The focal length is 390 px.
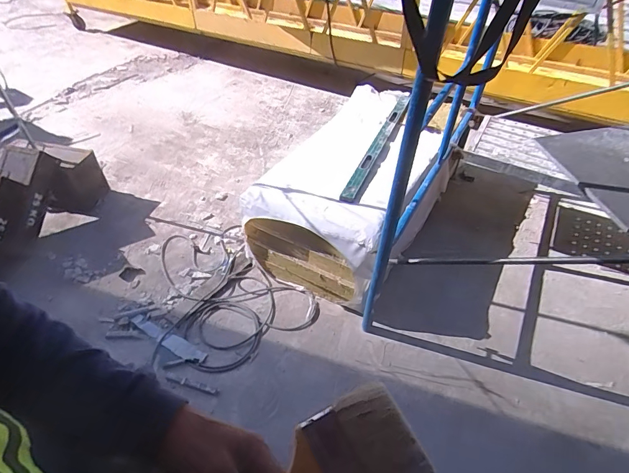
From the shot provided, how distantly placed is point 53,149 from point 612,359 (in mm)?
2691

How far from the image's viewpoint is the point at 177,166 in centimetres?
245.9

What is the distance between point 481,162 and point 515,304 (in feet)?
2.04

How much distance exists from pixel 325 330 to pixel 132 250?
1.06 meters

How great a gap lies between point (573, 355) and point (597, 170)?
78.1 cm

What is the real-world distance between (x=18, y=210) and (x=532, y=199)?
100.62 inches

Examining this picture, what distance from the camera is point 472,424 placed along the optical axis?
1300 millimetres

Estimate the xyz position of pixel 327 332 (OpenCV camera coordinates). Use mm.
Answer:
(50, 380, 1554)

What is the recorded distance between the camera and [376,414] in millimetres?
362

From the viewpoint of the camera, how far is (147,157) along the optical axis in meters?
2.59

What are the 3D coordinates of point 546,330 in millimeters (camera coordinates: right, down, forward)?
(923, 373, 1566)

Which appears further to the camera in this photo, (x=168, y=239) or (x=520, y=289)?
(x=168, y=239)

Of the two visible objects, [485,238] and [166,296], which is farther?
[485,238]

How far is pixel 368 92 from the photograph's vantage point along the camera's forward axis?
7.307ft

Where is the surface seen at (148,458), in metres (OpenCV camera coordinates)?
(-0.157, 0.210, 0.371)

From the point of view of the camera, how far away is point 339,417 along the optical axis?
36.6cm

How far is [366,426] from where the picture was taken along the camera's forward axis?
1.178 feet

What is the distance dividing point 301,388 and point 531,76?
2216 millimetres

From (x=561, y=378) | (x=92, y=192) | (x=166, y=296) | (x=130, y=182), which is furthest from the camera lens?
(x=130, y=182)

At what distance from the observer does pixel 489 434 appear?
50.11 inches

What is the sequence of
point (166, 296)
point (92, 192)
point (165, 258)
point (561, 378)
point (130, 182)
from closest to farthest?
1. point (561, 378)
2. point (166, 296)
3. point (165, 258)
4. point (92, 192)
5. point (130, 182)

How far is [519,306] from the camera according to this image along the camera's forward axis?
165.8cm

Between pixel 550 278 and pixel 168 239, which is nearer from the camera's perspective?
pixel 550 278
